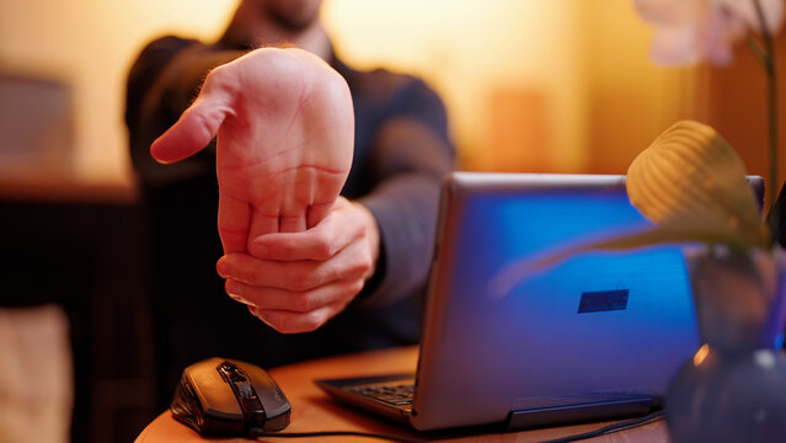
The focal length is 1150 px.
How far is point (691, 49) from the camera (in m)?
1.19
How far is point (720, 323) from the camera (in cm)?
79.1
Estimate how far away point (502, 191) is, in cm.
87.4
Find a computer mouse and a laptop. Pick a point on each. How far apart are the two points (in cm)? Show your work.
Computer mouse: at (229, 399), depth ~ 93.7 cm
Laptop: at (545, 316), depth ~ 90.8 cm
Offset in the image plane ~ 26.4 cm
Depth offset = 93.7 - 90.8 = 2.9 cm
Total distance = sqrt(offset in the image plane**2 + depth offset**2) = sqrt(26.4**2 + 2.9**2) = 26.6 cm
